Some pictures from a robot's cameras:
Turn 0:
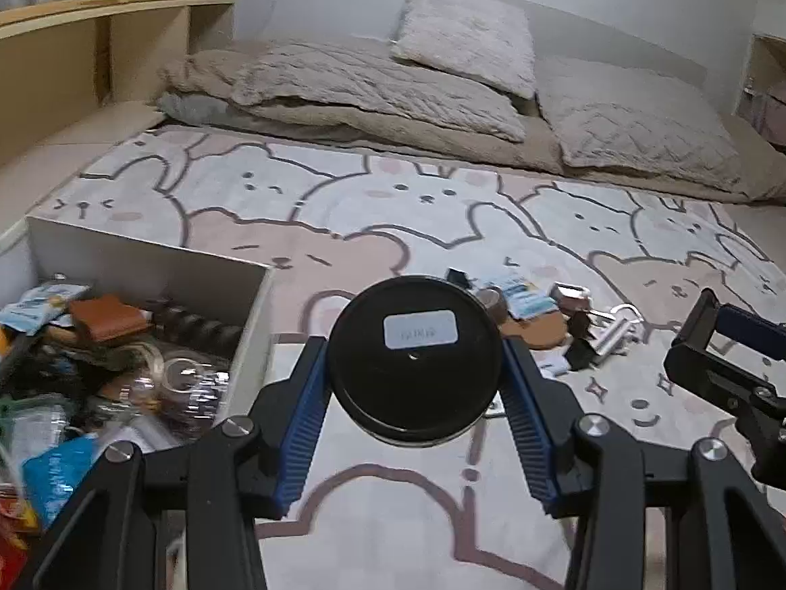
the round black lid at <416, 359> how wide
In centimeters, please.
4.7

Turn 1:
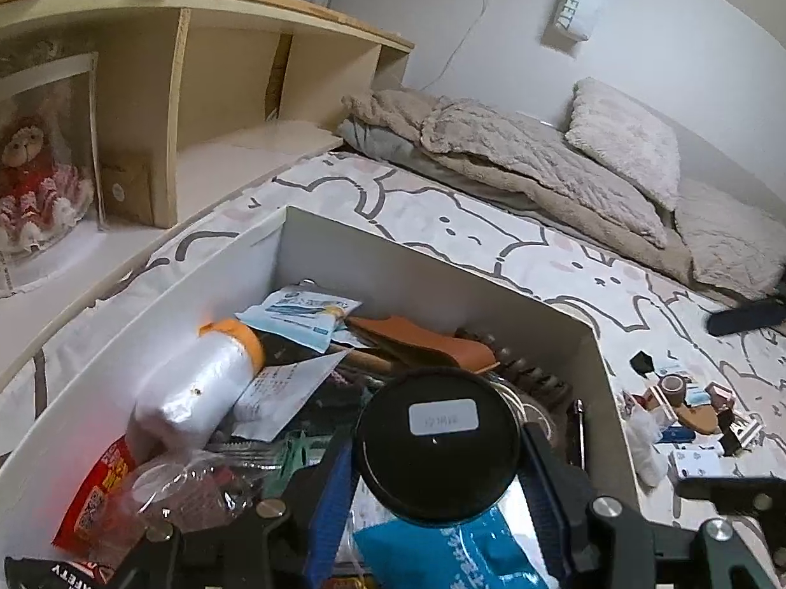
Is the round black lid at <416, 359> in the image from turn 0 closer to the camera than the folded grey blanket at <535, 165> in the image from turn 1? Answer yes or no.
Yes.

